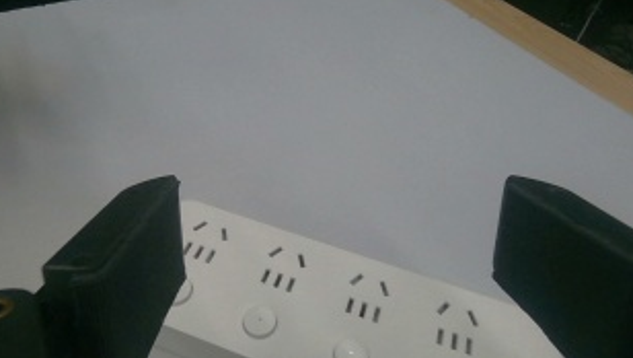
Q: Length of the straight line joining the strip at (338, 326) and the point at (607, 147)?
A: 28.1 centimeters
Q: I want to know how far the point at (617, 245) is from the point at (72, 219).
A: 27.4 centimeters
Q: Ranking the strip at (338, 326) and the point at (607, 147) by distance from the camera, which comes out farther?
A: the point at (607, 147)
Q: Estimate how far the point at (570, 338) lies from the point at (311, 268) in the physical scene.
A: 15.0 centimeters
